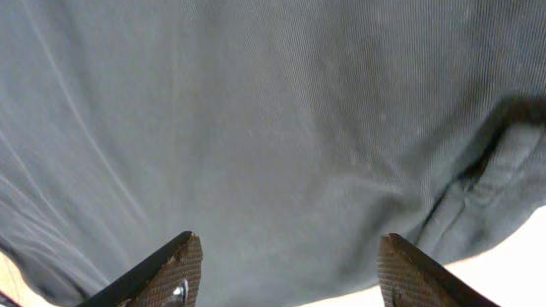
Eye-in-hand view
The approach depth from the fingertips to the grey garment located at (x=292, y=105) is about 89 millimeters.
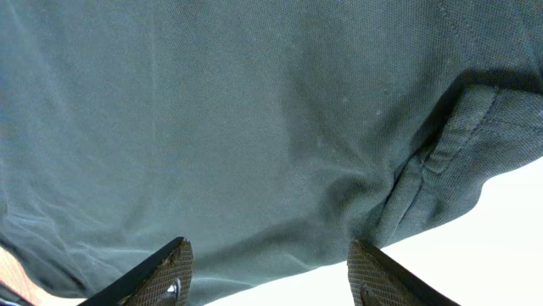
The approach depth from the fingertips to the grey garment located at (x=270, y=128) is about 91 millimeters.
